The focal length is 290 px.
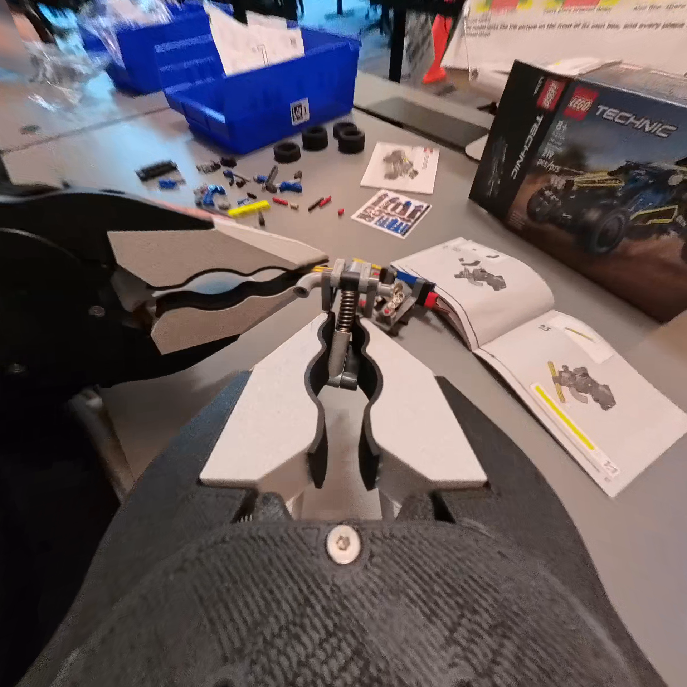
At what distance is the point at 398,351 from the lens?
0.344ft

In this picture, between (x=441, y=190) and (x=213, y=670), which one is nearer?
(x=213, y=670)

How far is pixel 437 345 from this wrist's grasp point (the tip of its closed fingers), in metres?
0.144

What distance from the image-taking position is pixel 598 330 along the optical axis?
0.896ft

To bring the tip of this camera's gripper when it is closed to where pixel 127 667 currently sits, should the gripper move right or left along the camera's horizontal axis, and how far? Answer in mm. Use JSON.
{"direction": "left", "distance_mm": 28}

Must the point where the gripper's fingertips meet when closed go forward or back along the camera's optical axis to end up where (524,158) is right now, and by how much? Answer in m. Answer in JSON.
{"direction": "forward", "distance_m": 0.156}

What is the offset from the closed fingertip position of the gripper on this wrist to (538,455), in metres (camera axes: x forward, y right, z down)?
(0.059, 0.143, 0.097)

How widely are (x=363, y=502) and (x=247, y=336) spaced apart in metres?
0.175

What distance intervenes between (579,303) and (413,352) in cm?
18.4

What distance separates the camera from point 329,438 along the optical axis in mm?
220

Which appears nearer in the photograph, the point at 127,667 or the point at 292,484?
the point at 127,667

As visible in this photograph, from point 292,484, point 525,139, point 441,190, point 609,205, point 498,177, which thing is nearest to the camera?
point 292,484

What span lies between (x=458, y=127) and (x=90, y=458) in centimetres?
70.4

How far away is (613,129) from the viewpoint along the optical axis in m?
0.241

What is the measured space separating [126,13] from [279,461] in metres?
1.041

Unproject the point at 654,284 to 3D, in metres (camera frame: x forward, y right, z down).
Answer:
(0.264, 0.284, -0.054)

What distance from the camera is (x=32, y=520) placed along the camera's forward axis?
194 millimetres

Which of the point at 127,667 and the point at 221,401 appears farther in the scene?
the point at 221,401

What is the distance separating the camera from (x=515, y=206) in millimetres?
338

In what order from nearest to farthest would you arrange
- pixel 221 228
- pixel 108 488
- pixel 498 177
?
1. pixel 221 228
2. pixel 108 488
3. pixel 498 177

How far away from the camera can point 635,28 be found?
281 mm

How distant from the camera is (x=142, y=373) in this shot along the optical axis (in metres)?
0.153

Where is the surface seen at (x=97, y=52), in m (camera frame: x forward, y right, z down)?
(0.641, -0.547, -0.648)

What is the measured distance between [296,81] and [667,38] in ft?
1.465

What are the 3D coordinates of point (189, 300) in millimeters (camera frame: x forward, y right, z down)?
(147, -79, -22)

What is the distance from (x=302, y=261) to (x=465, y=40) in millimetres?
458

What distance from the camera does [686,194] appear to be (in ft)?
0.733
